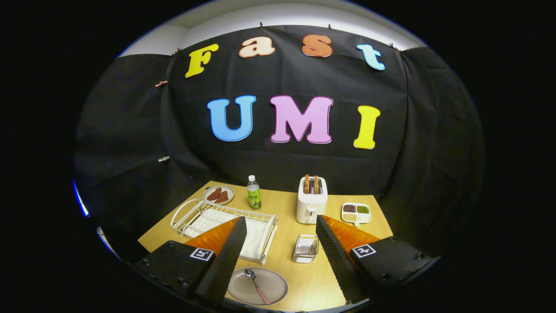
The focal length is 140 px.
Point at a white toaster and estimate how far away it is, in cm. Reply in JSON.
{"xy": [311, 202], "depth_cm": 51.9}
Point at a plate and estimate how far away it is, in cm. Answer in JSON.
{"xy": [226, 188], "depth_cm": 84.7}
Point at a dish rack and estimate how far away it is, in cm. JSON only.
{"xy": [211, 214], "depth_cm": 61.2}
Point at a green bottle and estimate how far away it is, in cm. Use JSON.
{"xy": [253, 189], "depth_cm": 63.1}
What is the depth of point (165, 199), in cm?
85.5
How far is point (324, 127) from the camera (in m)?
0.754
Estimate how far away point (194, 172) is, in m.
1.009
